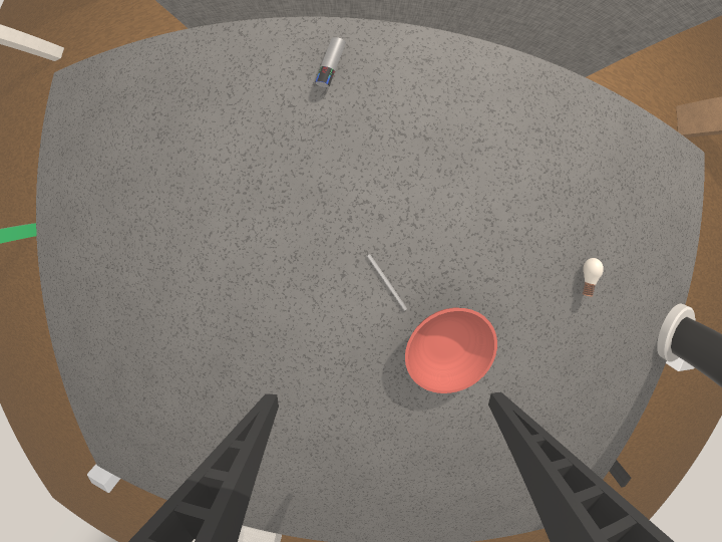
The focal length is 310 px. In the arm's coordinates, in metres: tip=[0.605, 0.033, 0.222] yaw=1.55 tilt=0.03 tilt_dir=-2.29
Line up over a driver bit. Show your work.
Driver bit: at (386, 281)
Spot straight below the gripper: (374, 276)
Gap right in the picture: about 0.011 m
Gap up in the picture: about -0.004 m
Picture right, in the arm's axes = (cos(yaw), sin(yaw)) = (cos(1.55), sin(1.55)) = (0.021, 1.000)
Picture up, in the arm's axes = (-sin(yaw), cos(yaw)) = (-1.000, 0.021)
Move = gap right * picture right + gap up * picture up = 0.011 * (0.021, 1.000) + (-0.004) * (-1.000, 0.021) = (0.004, 0.011) m
Target = tip + move = (0.605, 0.033) + (0.004, 0.011) = (0.609, 0.044) m
Length of the move = sqrt(0.004^2 + 0.011^2) = 0.012 m
Lined up before the move (within 0.02 m)? 0.012 < 0.02, so yes
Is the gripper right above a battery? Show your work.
Battery: at (330, 62)
Spot straight below the gripper: (374, 276)
Gap right in the picture: about -0.043 m
Gap up in the picture: about 0.199 m
Picture right, in the arm's axes = (cos(yaw), sin(yaw)) = (cos(1.55), sin(1.55)) = (0.021, 1.000)
Picture up, in the arm's axes = (-sin(yaw), cos(yaw)) = (-1.000, 0.021)
Move = gap right * picture right + gap up * picture up = -0.043 * (0.021, 1.000) + 0.199 * (-1.000, 0.021) = (-0.200, -0.039) m
Target = tip + move = (0.605, 0.033) + (-0.200, -0.039) = (0.405, -0.006) m
Length of the move = sqrt((-0.200)^2 + (-0.039)^2) = 0.204 m
Lined up (within 0.02 m)? 0.204 >= 0.02, so no
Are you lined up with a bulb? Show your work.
Bulb: at (592, 275)
Spot straight below the gripper: (374, 276)
Gap right in the picture: about 0.232 m
Gap up in the picture: about 0.010 m
Picture right, in the arm's axes = (cos(yaw), sin(yaw)) = (cos(1.55), sin(1.55)) = (0.021, 1.000)
Picture up, in the arm's axes = (-sin(yaw), cos(yaw)) = (-1.000, 0.021)
Move = gap right * picture right + gap up * picture up = 0.232 * (0.021, 1.000) + 0.010 * (-1.000, 0.021) = (-0.005, 0.232) m
Target = tip + move = (0.605, 0.033) + (-0.005, 0.232) = (0.600, 0.265) m
Length of the move = sqrt((-0.005)^2 + 0.232^2) = 0.232 m
Lined up (within 0.02 m)? 0.232 >= 0.02, so no
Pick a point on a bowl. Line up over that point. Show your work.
Bowl: at (450, 350)
Spot straight below the gripper: (374, 276)
Gap right in the picture: about 0.081 m
Gap up in the picture: about -0.075 m
Picture right, in the arm's axes = (cos(yaw), sin(yaw)) = (cos(1.55), sin(1.55)) = (0.021, 1.000)
Picture up, in the arm's axes = (-sin(yaw), cos(yaw)) = (-1.000, 0.021)
Move = gap right * picture right + gap up * picture up = 0.081 * (0.021, 1.000) + (-0.075) * (-1.000, 0.021) = (0.077, 0.079) m
Target = tip + move = (0.605, 0.033) + (0.077, 0.079) = (0.682, 0.112) m
Length of the move = sqrt(0.077^2 + 0.079^2) = 0.110 m
Lined up before the move (within 0.02 m)? 0.110 >= 0.02, so no
